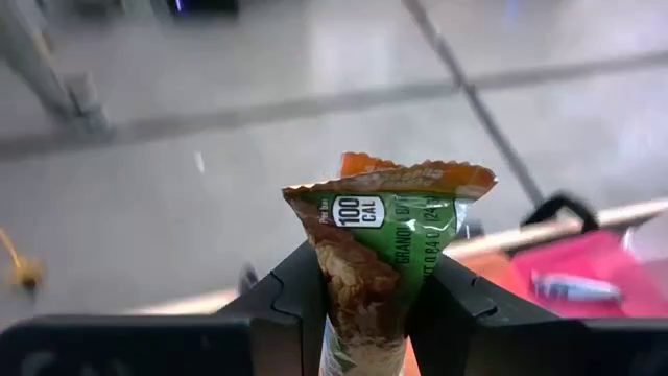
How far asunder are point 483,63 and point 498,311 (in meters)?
2.524

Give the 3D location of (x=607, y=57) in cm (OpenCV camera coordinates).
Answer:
(190.0, -93.1, 233.9)

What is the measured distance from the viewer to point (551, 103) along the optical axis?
2048 mm

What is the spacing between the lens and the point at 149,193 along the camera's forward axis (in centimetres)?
147.9

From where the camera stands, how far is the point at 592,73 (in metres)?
2.240

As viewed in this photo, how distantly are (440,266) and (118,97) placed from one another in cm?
214.8

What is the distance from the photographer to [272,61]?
2002mm

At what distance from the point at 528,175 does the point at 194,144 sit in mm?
1679

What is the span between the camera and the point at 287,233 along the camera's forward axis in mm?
1446

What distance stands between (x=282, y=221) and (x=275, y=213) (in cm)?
5.2

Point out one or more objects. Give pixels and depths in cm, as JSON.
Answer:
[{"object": "tan-and-green granola bar", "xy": [388, 245], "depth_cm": 7.6}]

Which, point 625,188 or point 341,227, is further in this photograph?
point 625,188

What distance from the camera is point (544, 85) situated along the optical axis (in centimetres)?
215.2

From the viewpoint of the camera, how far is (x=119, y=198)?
1456mm

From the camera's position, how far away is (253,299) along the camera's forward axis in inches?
2.47

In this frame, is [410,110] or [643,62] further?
[643,62]

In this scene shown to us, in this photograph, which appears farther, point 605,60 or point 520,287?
point 605,60

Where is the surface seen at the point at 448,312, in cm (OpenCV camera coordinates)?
(2.2, 2.4, 6.6)
